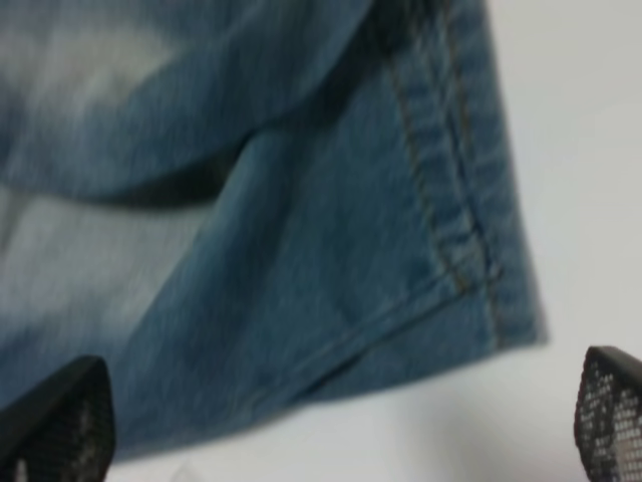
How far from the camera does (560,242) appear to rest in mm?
252

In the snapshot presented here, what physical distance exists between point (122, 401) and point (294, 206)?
0.324ft

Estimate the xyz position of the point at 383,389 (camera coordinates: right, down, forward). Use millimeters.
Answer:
(24, 60, 250)

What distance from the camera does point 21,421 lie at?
0.09m

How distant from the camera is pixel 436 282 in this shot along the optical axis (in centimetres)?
24.3

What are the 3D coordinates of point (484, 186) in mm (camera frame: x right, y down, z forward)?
(64, -23, 246)

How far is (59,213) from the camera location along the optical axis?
0.25 meters

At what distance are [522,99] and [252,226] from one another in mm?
122

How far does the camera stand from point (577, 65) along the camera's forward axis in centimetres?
25.2

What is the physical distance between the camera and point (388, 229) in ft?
0.80

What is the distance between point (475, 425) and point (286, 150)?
0.442 ft

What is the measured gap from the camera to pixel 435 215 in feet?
0.80

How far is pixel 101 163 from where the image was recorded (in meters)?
0.23

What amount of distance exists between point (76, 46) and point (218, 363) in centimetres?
14.1

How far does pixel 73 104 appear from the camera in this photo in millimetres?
248

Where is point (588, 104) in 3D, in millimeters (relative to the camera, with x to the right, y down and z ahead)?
(108, -56, 252)

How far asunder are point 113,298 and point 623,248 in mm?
210

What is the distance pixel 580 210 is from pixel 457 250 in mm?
55
